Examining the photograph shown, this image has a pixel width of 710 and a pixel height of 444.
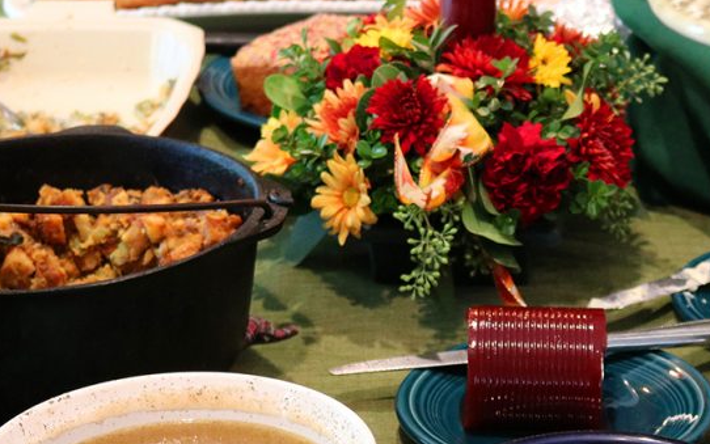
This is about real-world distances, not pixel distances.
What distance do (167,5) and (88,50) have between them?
230mm

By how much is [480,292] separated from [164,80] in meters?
0.67

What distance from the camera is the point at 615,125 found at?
1.54 metres

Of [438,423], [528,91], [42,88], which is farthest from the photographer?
[42,88]

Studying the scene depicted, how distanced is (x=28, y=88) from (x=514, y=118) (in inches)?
31.9

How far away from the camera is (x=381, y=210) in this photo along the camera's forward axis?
151cm

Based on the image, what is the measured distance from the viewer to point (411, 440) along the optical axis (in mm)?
1288

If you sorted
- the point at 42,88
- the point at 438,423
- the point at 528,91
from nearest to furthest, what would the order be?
1. the point at 438,423
2. the point at 528,91
3. the point at 42,88

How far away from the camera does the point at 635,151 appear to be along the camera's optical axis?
1787 millimetres

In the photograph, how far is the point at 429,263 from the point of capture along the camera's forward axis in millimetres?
1467

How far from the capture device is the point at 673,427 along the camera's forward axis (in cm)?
126

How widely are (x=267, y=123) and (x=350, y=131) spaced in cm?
13

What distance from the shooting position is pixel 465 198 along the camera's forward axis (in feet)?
4.92

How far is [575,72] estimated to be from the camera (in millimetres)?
1598

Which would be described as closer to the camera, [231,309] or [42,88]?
[231,309]

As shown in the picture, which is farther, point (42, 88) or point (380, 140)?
point (42, 88)

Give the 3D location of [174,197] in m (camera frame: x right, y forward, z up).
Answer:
(-0.17, 1.42, 0.02)

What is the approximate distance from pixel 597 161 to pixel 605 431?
1.30ft

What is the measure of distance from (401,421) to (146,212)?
299 millimetres

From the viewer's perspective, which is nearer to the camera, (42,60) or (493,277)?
(493,277)

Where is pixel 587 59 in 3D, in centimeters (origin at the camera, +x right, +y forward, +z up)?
(25, 160, 18)

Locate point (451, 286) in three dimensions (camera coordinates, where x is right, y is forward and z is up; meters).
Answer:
(0.10, 1.58, -0.07)

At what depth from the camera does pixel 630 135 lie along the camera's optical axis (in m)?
1.55
